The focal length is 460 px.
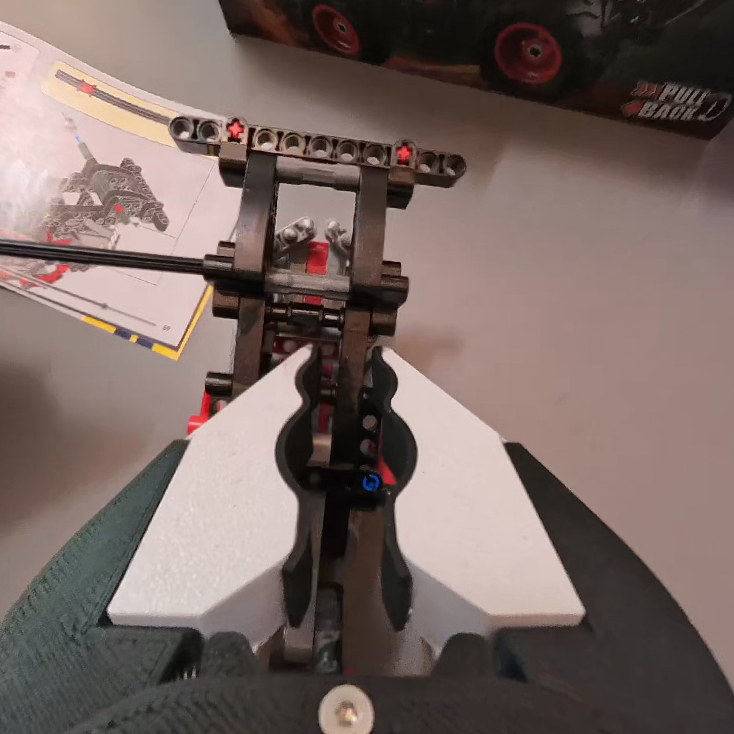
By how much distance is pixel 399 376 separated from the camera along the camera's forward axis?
0.116m

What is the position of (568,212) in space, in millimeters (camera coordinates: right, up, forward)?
(99, 75, 240)

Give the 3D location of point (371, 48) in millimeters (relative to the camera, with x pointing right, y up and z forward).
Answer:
(1, 165, 253)

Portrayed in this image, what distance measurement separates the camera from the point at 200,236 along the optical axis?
0.240 m

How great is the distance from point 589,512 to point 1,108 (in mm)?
322

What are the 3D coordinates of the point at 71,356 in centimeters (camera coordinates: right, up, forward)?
(-14.8, 0.5, 22.6)

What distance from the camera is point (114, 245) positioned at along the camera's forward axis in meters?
0.240

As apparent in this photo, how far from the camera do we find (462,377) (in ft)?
0.724

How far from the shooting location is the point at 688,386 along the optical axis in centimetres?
21.7

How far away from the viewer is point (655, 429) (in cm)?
21.3

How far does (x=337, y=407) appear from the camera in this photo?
14.1 cm

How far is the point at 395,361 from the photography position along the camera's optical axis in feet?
0.403

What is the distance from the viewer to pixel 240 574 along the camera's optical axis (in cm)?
6.6
